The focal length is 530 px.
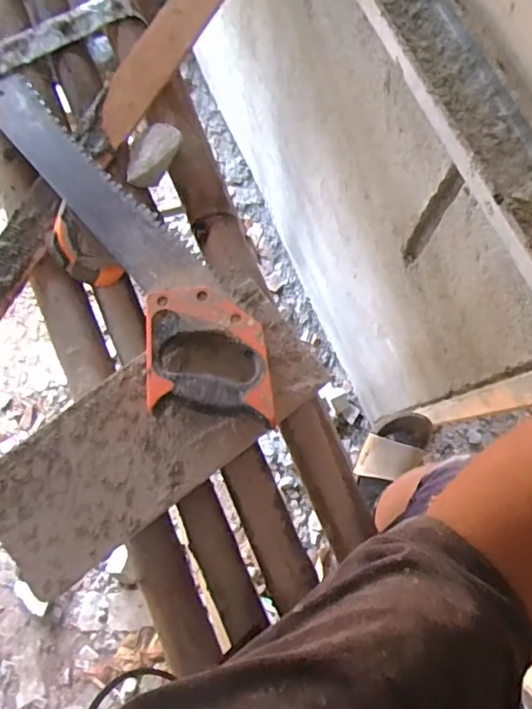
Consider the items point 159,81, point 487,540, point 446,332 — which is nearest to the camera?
point 487,540

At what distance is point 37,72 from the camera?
67.5 cm

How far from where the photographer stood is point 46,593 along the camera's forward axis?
508 mm

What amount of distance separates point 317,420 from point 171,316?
20.0 cm

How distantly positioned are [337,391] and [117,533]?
1837 mm

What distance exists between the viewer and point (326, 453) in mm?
586

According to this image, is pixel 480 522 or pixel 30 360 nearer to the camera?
pixel 480 522

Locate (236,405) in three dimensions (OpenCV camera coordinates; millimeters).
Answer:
(-26, 45, 474)

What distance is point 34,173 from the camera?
2.079ft

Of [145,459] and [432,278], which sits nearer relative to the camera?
[145,459]

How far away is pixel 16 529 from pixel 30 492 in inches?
1.39

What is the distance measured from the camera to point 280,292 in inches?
93.15

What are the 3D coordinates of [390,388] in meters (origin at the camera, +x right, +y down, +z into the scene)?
(0.377, 0.103, 1.617)

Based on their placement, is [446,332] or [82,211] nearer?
[82,211]

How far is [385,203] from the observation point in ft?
3.18

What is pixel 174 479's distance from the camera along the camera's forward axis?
0.51m

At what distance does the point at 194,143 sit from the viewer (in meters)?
0.64

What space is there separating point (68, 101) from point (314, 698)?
721 mm

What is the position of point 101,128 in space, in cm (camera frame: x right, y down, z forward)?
(-19.9, -27.4, 64.1)

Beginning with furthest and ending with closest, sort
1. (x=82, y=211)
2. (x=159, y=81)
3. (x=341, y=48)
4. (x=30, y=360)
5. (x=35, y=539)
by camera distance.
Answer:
(x=30, y=360) > (x=341, y=48) > (x=159, y=81) > (x=82, y=211) > (x=35, y=539)

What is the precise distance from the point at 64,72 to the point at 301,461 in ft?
1.86

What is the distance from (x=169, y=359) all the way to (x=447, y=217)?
0.46 m

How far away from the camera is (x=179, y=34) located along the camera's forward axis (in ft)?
2.16
